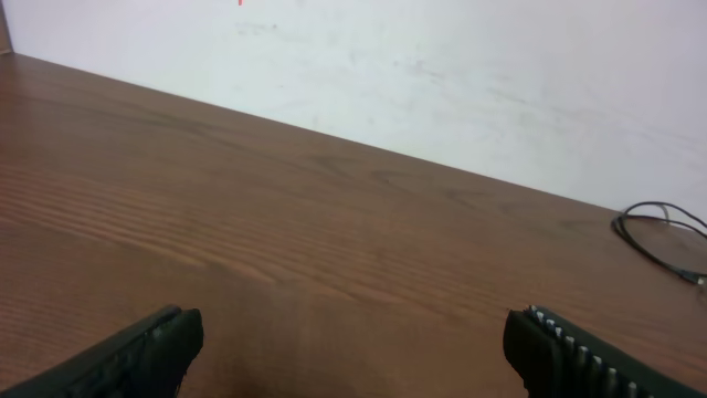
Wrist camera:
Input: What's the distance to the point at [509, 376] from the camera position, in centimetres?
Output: 29.5 cm
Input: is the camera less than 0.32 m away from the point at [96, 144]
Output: no
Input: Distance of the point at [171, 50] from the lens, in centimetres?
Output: 55.2 cm
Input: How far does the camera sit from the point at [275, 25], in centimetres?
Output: 52.7 cm
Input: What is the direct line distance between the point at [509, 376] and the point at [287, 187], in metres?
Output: 0.307 m
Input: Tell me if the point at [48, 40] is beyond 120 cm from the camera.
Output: no
